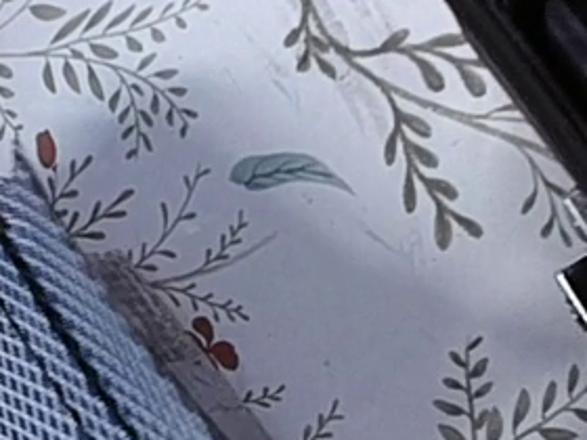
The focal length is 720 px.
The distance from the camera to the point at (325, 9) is 0.13 m.
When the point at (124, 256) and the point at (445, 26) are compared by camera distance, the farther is the point at (124, 256).
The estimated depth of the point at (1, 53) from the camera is 0.17 m.
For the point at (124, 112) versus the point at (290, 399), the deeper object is the point at (124, 112).
